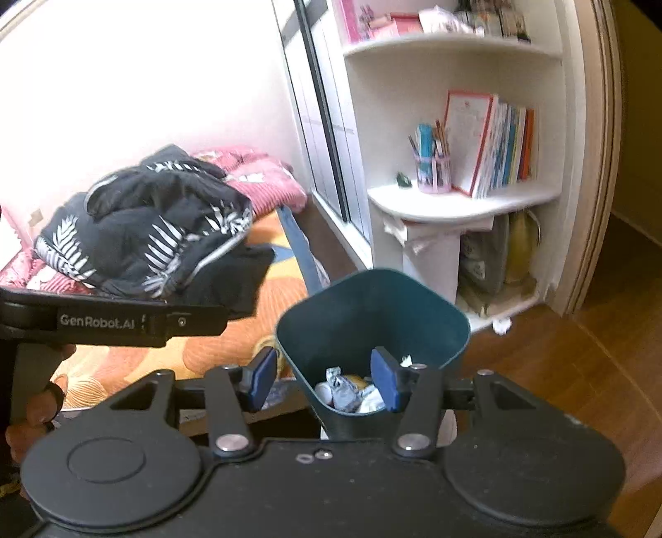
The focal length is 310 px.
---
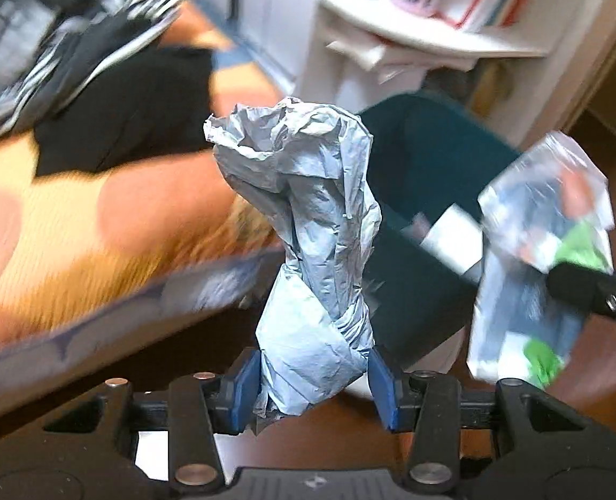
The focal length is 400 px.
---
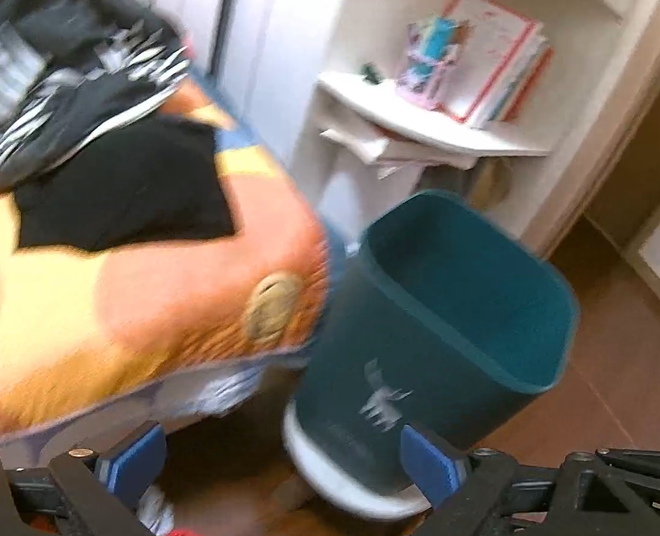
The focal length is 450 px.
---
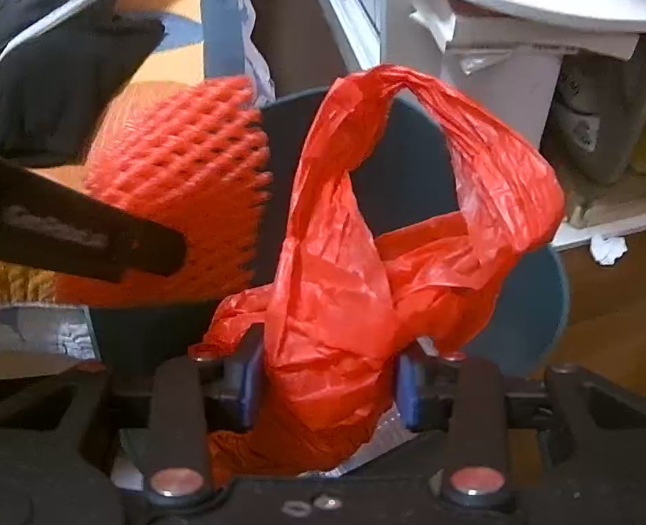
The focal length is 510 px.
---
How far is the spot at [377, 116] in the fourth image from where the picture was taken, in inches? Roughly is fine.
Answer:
About 6 in from the camera.
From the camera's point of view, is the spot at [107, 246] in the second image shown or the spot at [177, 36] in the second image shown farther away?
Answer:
The spot at [177, 36] in the second image shown is further away.
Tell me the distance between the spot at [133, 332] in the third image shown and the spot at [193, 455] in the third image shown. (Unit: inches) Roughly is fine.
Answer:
15 in
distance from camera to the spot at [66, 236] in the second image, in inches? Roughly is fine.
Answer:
13 in, roughly.
